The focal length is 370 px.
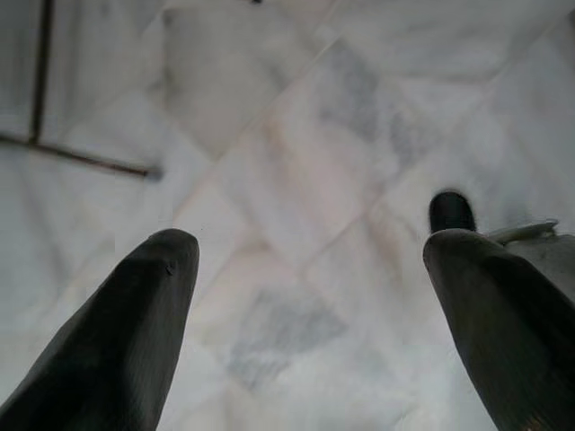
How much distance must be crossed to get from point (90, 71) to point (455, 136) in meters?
0.814

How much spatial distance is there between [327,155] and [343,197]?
80 millimetres

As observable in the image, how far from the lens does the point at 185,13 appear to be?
808mm

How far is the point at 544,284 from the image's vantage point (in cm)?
6.7

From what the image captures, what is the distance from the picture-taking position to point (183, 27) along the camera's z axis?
808 mm

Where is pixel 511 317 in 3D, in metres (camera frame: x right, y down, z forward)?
(0.039, 0.018, 0.065)

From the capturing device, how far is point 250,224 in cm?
69.8

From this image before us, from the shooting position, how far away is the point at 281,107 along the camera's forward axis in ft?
2.240

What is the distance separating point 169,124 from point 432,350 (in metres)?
0.690

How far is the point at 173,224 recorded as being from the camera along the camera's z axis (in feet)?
2.489

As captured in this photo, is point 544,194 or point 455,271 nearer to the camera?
point 455,271

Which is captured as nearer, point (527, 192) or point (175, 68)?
point (527, 192)

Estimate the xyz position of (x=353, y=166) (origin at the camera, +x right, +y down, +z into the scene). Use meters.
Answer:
(0.109, -0.087, 0.647)

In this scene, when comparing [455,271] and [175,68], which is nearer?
[455,271]

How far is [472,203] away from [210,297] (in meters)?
0.511

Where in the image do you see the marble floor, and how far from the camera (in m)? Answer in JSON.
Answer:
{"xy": [296, 162], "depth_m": 0.672}

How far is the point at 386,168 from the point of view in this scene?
2.079 ft

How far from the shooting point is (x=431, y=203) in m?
0.618
